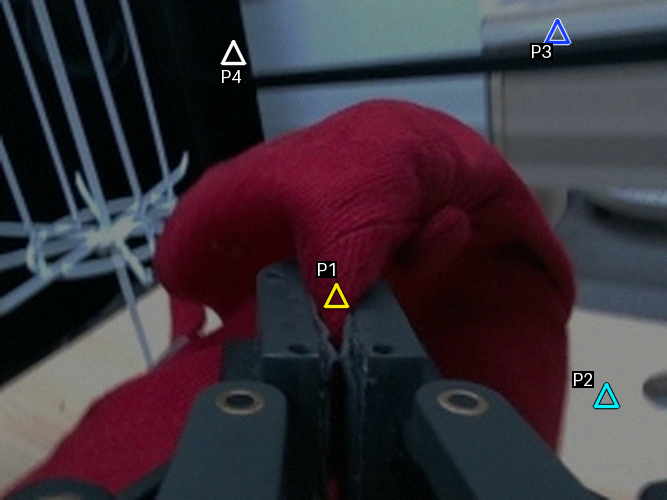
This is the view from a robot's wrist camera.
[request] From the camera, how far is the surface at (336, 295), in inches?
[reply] 3.8
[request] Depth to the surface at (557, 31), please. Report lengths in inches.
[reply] 54.2
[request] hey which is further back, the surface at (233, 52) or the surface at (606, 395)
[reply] surface at (233, 52)
